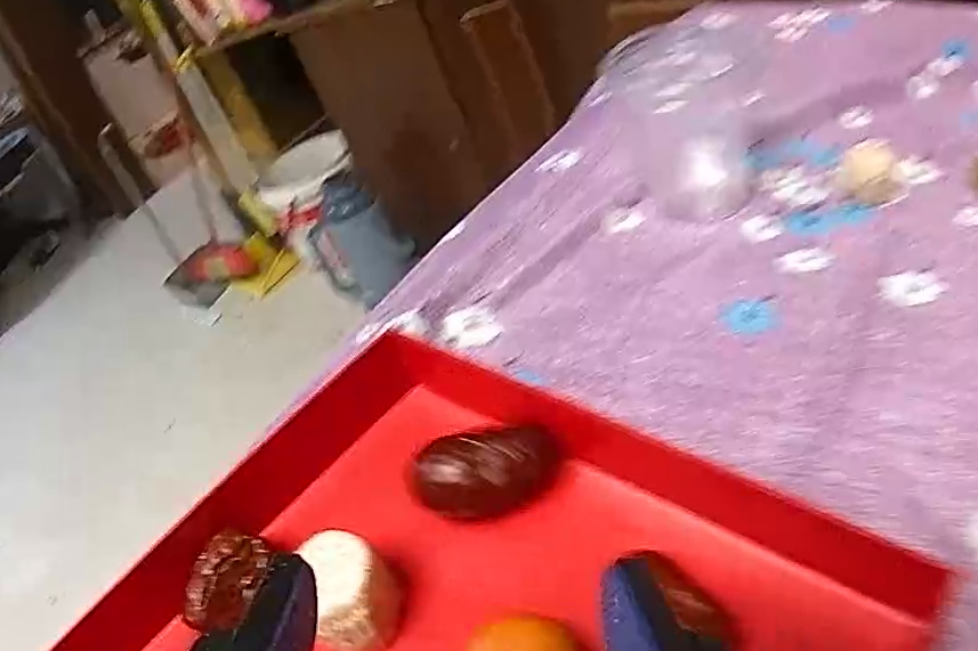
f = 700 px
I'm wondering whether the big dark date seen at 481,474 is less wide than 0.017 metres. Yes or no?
no
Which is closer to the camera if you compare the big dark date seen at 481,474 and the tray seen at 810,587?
The closer one is the tray.
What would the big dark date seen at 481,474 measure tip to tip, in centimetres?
It comes to about 5 centimetres.
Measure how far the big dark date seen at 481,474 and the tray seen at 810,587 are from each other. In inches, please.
Just about 5 inches.
